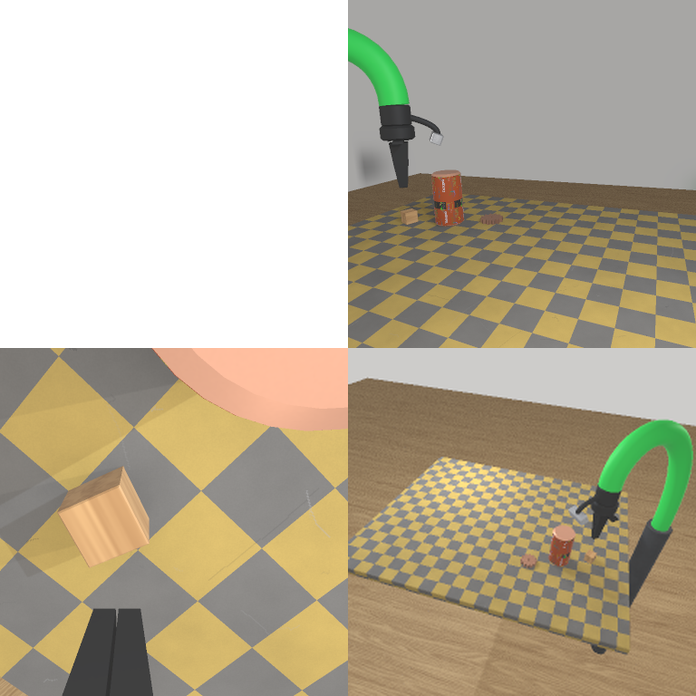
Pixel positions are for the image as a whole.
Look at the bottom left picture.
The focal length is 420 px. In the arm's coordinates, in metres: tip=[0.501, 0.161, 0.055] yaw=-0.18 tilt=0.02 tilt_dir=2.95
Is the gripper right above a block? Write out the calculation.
Block: pixel (105, 518)
Going straight down, the gripper lands at: (127, 539)
Error right in the picture ≈ -0.009 m
Error up in the picture ≈ 0.010 m
Picture right, in the arm's axes = (cos(yaw), sin(yaw)) = (cos(-0.18), sin(-0.18)) = (0.984, -0.179)
Picture up, in the arm's axes = (-sin(yaw), cos(yaw)) = (0.179, 0.984)
Move = error right × picture right + error up × picture up = -0.009 × (0.984, -0.179) + 0.010 × (0.179, 0.984) = (-0.007, 0.011) m
Goal = tip + move = (0.501, 0.161) + (-0.007, 0.011) = (0.494, 0.172) m
Distance to move = √((-0.007)² + 0.011²) = 0.013 m
Lined up (within 0.02 m)? 0.013 < 0.02, so yes
